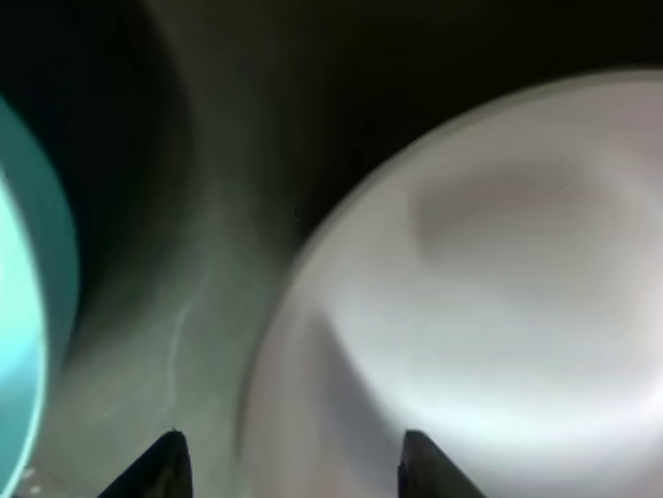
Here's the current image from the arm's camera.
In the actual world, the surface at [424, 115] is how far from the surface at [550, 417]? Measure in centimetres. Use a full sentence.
The 3D distance between the surface at [424, 115] and the surface at [550, 417] comes to 8.0 cm.
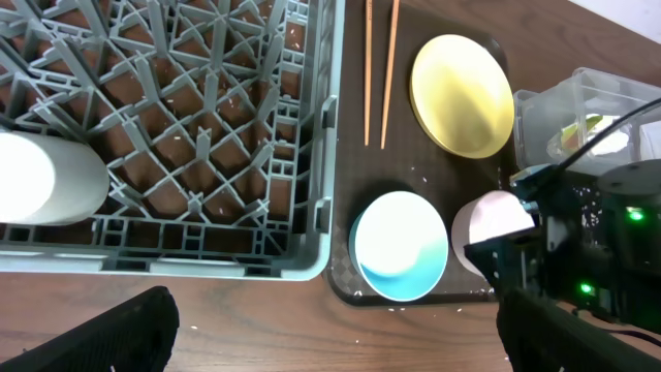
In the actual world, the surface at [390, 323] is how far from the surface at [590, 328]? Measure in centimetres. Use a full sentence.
The 3D distance between the surface at [390, 323] and the surface at [590, 328] comes to 36.5 cm.
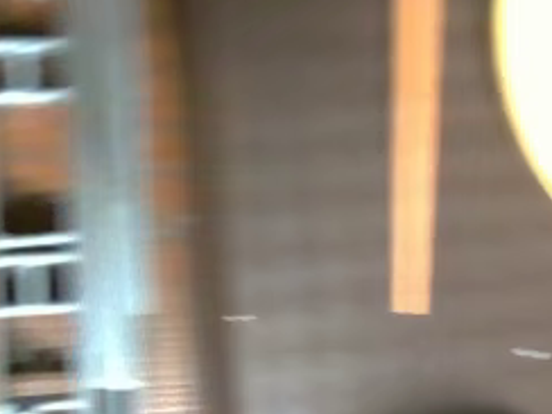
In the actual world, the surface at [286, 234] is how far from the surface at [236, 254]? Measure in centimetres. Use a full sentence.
The 3D distance between the surface at [286, 234] and the surface at [236, 254] comes to 1.9 cm.
